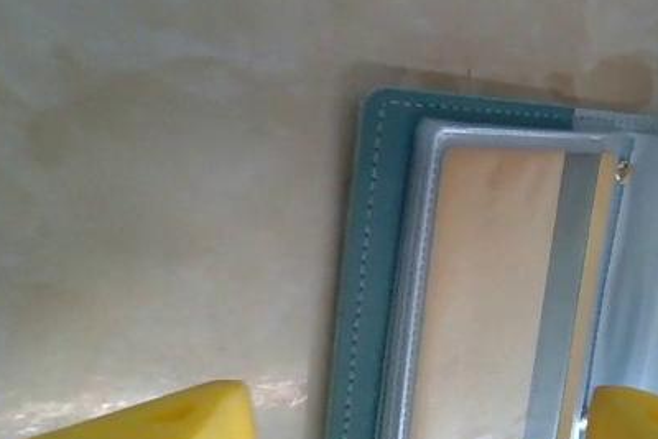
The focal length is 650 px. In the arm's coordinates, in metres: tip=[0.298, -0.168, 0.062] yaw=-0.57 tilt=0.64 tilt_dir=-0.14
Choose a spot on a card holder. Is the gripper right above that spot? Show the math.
Card holder: at (347, 341)
Going straight down, the gripper lands at: (287, 305)
Offset right in the picture: about 0.011 m
Offset up in the picture: about -0.008 m
Picture right, in the arm's axes = (cos(yaw), sin(yaw)) = (cos(-0.57), sin(-0.57)) = (0.842, -0.540)
Picture up, in the arm's axes = (-sin(yaw), cos(yaw)) = (0.540, 0.842)
Move = offset right * picture right + offset up * picture up = 0.011 * (0.842, -0.540) + (-0.008) * (0.540, 0.842) = (0.005, -0.013) m
Goal = tip + move = (0.298, -0.168) + (0.005, -0.013) = (0.303, -0.181) m
Distance to move = sqrt(0.005^2 + (-0.013)^2) = 0.014 m
Lined up (within 0.02 m)? 0.014 < 0.02, so yes
